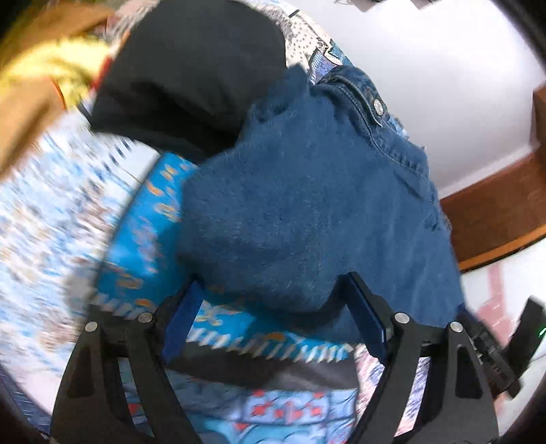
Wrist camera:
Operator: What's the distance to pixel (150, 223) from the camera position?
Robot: 13.7 centimetres.
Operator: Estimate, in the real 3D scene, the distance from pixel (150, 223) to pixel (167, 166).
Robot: 5.4 centimetres.
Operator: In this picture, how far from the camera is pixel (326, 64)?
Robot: 34.9 centimetres.
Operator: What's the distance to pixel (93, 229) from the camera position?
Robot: 10.4 centimetres.
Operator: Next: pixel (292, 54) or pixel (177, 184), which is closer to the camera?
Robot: Pixel (177, 184).
